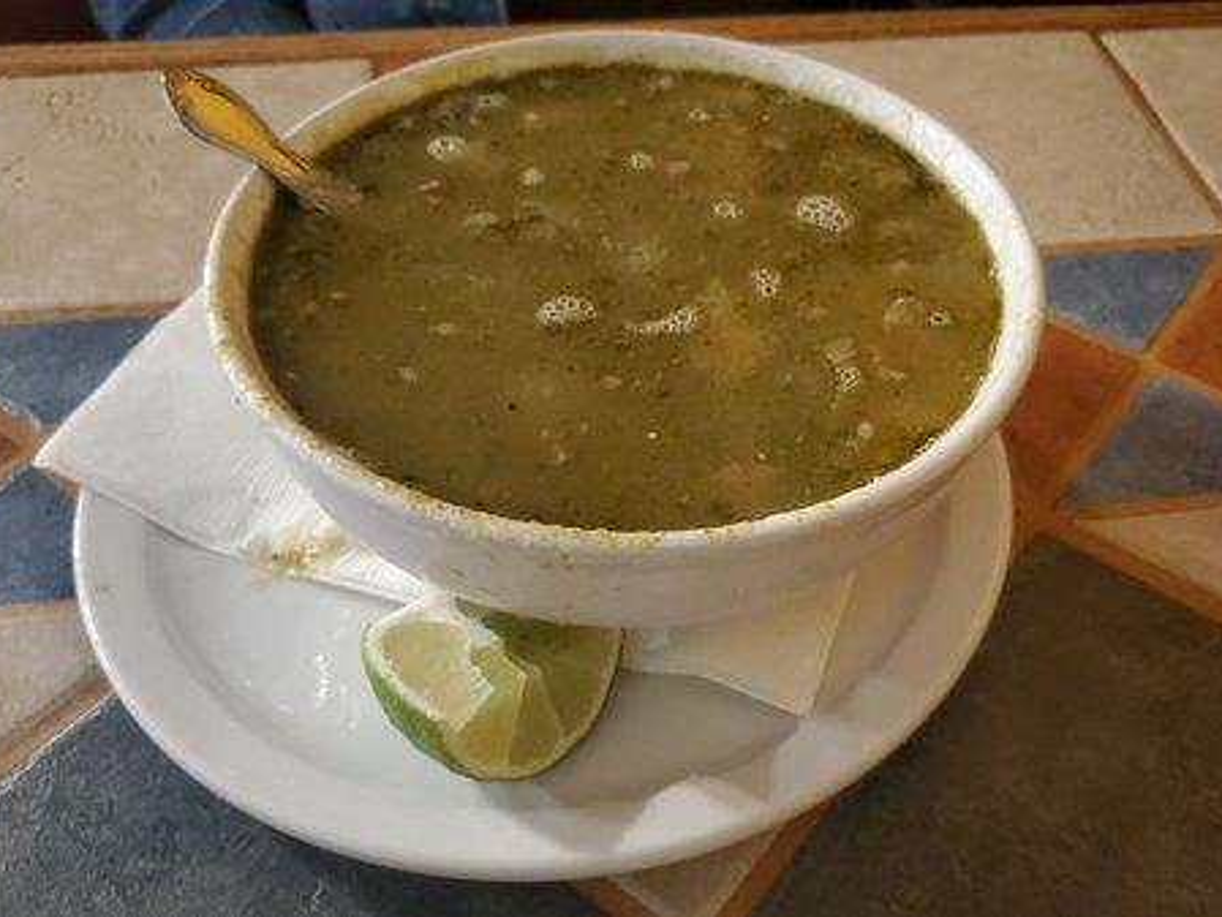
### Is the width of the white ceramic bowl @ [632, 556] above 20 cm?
no

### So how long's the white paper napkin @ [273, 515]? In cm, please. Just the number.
15.9

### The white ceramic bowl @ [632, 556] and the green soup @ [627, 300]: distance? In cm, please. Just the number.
8.0

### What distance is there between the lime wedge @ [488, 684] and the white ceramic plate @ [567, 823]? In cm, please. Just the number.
2.9

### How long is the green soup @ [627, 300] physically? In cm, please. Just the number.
14.9

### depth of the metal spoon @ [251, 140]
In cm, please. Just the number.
39.7

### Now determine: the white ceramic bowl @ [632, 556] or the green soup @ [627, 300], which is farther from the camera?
green soup

